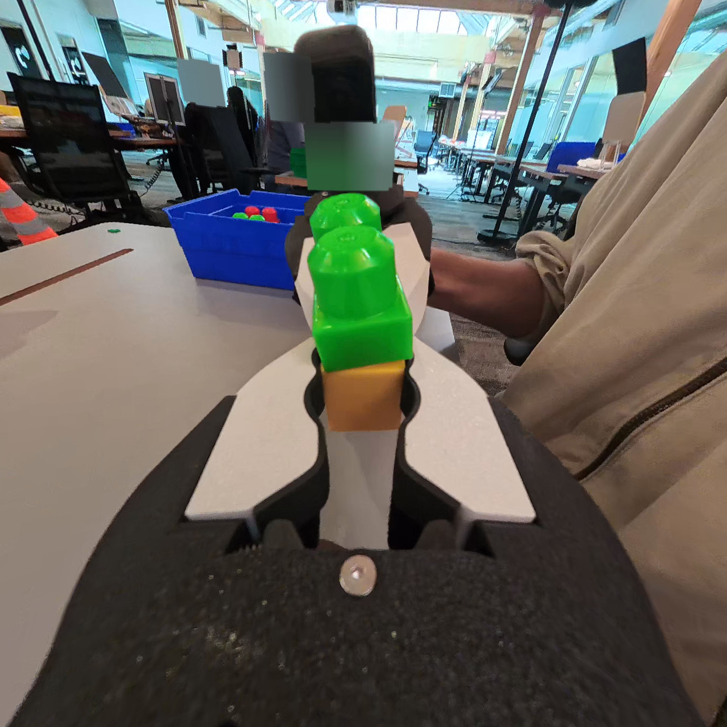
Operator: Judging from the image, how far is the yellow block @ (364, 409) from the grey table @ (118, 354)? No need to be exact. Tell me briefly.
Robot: Roughly 13 inches.
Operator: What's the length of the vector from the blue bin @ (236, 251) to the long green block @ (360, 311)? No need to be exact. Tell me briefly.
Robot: Straight line: 17 inches.
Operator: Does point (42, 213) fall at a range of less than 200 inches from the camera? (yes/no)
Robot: Yes.
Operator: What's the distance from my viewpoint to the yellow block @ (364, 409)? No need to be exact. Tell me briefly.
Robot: Maybe 5 inches.
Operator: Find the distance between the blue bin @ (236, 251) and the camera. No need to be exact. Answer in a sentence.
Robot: I'd estimate 18 inches.
